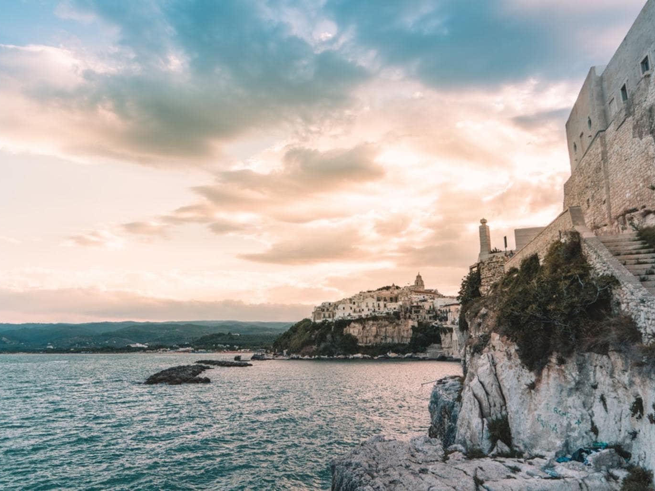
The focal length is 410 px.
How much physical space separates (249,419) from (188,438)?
7.05m

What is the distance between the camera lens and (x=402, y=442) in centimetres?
2044

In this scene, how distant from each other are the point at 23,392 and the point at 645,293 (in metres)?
71.2

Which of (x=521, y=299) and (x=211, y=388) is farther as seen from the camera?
(x=211, y=388)

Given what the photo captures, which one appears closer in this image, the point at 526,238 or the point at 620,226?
the point at 620,226

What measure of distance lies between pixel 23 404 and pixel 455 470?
52.1m

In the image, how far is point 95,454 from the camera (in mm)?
25416

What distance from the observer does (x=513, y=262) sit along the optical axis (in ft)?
96.0

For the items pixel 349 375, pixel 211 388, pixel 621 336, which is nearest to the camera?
pixel 621 336

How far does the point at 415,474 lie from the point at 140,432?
25075mm

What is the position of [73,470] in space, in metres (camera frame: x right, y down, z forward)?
(-13.95, 12.33, 22.28)

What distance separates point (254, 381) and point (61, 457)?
43.5 m

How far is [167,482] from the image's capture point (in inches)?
792

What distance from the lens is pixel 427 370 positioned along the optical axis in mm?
79987

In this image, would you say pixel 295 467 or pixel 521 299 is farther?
pixel 295 467

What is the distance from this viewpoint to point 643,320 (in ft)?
40.7

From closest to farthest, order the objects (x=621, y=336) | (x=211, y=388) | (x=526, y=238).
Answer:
(x=621, y=336) → (x=526, y=238) → (x=211, y=388)

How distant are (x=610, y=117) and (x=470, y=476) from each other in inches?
811

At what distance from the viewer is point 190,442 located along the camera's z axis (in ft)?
91.6

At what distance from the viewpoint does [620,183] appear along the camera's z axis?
68.1ft

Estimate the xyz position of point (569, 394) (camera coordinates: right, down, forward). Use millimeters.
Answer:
(8505, 5244, 14474)

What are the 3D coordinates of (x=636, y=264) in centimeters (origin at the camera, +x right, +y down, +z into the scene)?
(1161, 73, 1546)

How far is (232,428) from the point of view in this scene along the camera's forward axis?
1276 inches
